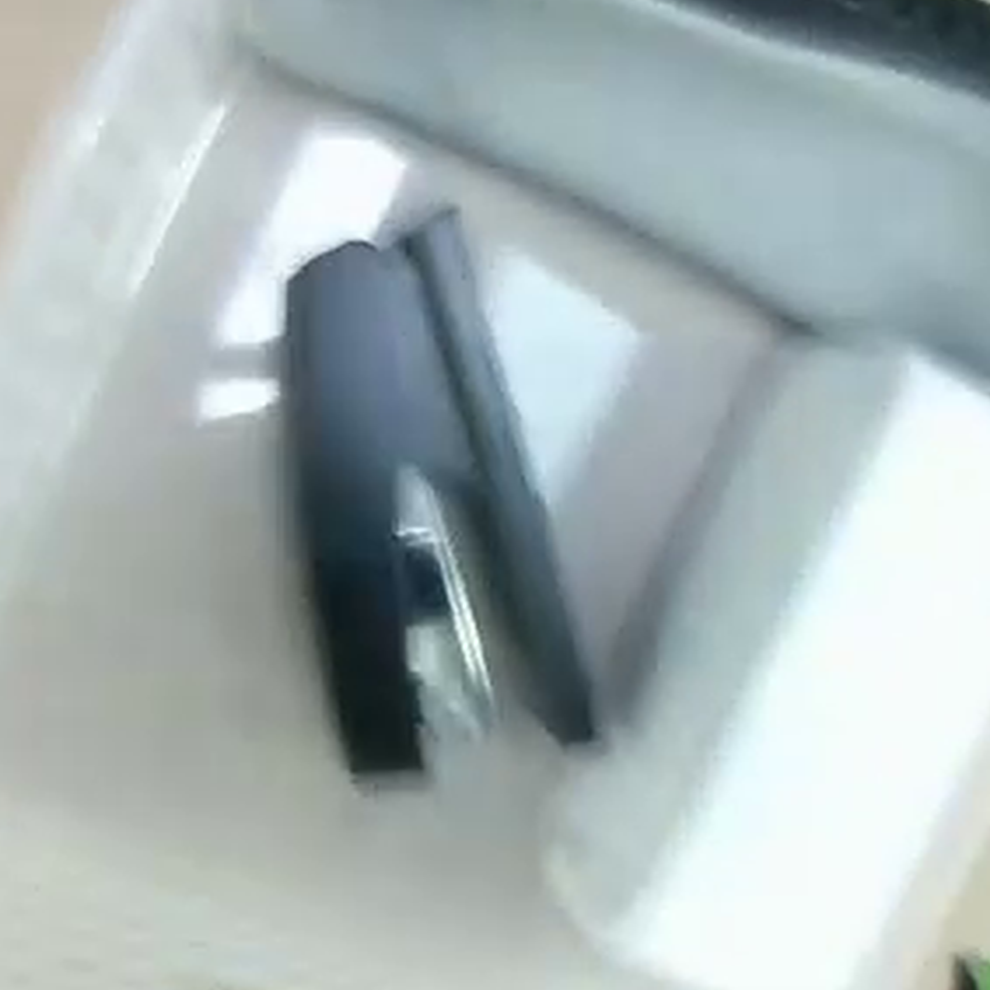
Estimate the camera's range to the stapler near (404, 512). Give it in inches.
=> Approximately 9.8 in
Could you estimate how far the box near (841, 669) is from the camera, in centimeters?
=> Approximately 23.0 cm
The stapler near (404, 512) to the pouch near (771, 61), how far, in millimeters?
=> Approximately 112 mm
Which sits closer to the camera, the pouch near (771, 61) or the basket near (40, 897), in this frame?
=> The pouch
